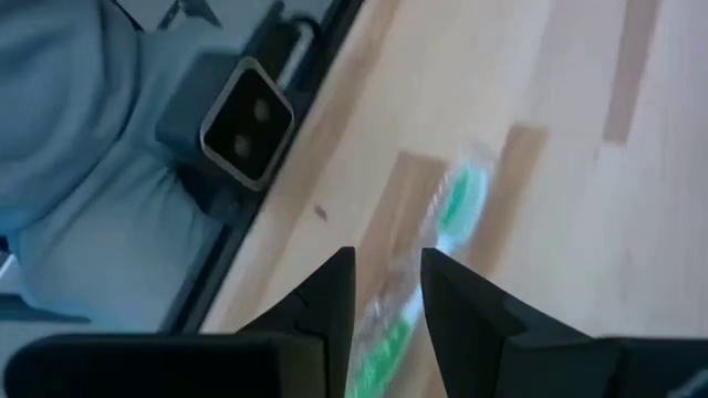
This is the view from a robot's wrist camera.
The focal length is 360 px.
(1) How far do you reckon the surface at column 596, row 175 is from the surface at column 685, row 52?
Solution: approx. 6.7 centimetres
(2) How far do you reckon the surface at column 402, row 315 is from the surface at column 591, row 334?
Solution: approx. 6.5 centimetres
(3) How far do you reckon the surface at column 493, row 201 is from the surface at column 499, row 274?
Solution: approx. 3.0 centimetres
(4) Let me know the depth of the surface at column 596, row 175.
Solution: approx. 14.0 centimetres
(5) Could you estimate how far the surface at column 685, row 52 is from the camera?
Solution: approx. 14.8 centimetres
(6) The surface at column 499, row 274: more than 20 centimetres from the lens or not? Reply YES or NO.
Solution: NO
